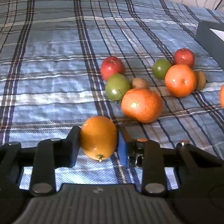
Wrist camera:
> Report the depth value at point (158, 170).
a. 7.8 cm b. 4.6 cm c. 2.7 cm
a.
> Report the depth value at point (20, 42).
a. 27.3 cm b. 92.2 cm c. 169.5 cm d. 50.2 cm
a.
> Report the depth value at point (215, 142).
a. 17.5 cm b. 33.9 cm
a.
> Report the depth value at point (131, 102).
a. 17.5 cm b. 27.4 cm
a.
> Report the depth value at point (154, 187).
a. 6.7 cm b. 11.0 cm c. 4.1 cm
a.
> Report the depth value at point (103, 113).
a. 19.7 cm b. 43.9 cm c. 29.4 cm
a.
